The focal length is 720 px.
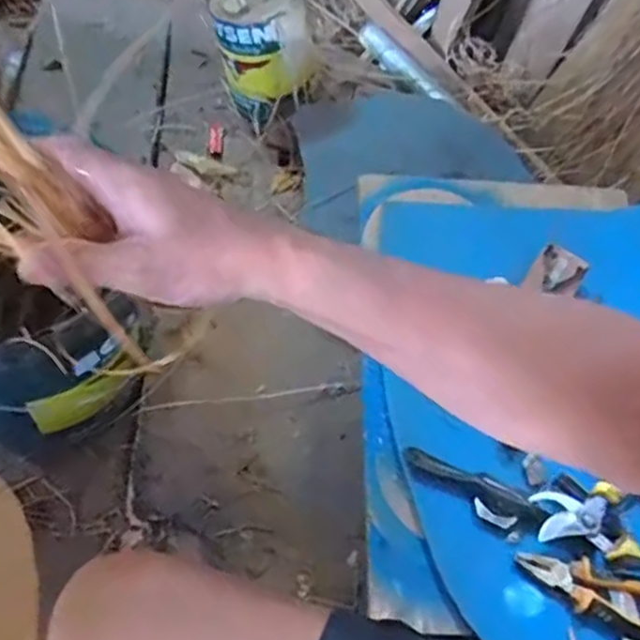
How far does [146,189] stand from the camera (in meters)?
0.37

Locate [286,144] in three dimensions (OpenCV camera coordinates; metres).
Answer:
(-0.058, -0.304, 1.244)

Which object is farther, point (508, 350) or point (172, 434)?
point (172, 434)

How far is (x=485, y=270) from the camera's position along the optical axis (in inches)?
35.65

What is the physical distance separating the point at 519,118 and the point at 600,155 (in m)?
0.15

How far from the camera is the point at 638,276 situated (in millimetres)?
843

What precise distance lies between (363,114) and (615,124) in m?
0.40

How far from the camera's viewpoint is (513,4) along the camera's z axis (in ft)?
4.41

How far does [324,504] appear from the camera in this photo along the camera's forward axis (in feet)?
3.05

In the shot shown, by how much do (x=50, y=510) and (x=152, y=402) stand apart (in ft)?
0.60

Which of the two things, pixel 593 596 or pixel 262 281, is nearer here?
pixel 262 281

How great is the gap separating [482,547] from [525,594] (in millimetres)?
56

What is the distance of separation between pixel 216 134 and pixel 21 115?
36.6 centimetres

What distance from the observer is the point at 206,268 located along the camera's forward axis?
0.38 m

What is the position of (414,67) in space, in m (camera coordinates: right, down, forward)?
(0.177, -0.475, 1.348)

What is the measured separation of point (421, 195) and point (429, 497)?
1.200 ft

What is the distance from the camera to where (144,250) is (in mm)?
373

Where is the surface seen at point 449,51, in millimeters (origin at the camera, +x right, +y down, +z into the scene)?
(240, -501, 1341)

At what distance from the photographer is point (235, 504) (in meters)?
0.90

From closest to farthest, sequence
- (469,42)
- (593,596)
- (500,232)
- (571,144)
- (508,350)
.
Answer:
(508,350) < (593,596) < (500,232) < (571,144) < (469,42)

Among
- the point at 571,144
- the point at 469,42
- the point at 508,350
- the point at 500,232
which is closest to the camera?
the point at 508,350

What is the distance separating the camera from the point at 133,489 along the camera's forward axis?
897 mm

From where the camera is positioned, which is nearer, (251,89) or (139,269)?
(139,269)
